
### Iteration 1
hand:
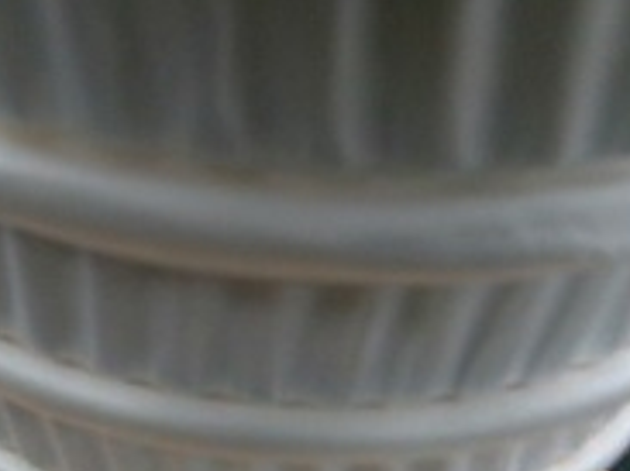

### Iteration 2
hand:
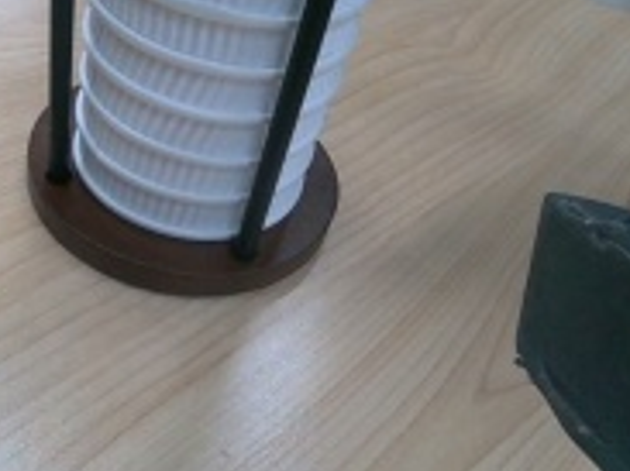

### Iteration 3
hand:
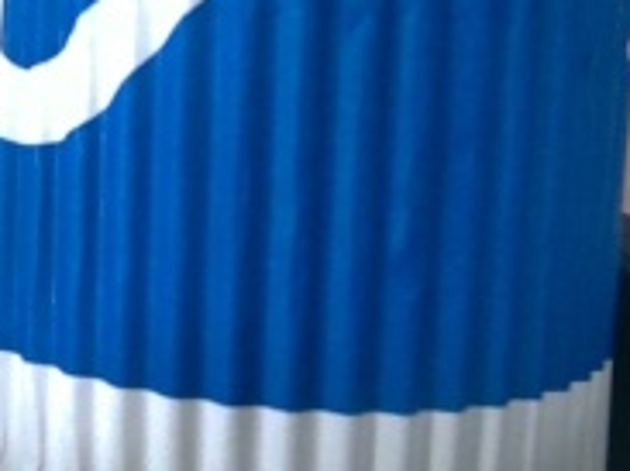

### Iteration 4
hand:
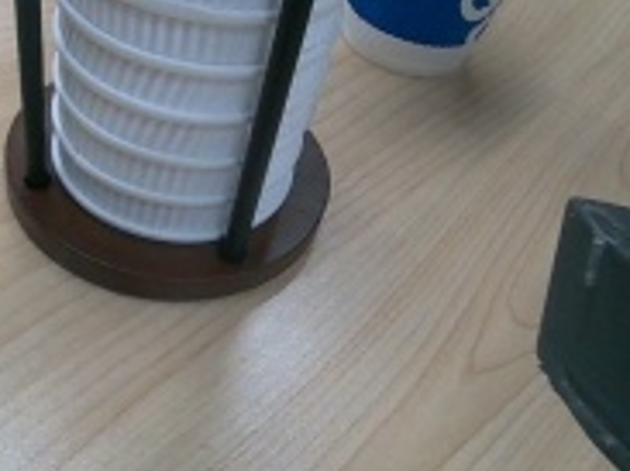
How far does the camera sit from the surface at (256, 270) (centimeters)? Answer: 22.5 centimeters
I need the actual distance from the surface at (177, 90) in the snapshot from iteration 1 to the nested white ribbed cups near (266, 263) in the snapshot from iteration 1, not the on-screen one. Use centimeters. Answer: 0.8 centimeters
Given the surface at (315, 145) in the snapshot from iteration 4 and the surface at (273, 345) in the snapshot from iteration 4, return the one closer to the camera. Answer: the surface at (273, 345) in the snapshot from iteration 4
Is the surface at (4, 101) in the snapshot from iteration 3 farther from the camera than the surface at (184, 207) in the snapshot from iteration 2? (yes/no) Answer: no
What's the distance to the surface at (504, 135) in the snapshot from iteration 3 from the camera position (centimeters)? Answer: 5.4 centimeters
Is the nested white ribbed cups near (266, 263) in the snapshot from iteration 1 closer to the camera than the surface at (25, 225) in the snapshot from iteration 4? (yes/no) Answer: yes
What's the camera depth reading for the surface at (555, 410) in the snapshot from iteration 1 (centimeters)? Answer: 4.0 centimeters
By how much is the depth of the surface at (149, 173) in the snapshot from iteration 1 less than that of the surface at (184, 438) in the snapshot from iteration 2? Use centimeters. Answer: 16.4 centimeters
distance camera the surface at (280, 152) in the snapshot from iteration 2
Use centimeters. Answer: 20.2 centimeters
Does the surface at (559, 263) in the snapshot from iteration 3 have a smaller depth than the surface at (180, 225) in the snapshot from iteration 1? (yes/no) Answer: no
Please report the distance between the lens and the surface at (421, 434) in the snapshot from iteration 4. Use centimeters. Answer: 21.4 centimeters
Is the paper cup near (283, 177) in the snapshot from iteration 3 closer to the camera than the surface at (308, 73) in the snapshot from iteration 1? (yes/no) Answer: no
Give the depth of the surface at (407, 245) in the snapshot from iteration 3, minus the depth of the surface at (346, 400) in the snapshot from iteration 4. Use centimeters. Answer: -16.3 centimeters
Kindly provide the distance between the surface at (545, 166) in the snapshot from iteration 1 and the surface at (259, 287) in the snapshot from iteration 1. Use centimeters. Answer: 1.3 centimeters
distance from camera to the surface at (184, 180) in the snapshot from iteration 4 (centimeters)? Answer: 20.4 centimeters
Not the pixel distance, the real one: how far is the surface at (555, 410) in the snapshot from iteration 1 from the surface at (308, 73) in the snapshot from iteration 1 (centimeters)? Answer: 2.2 centimeters
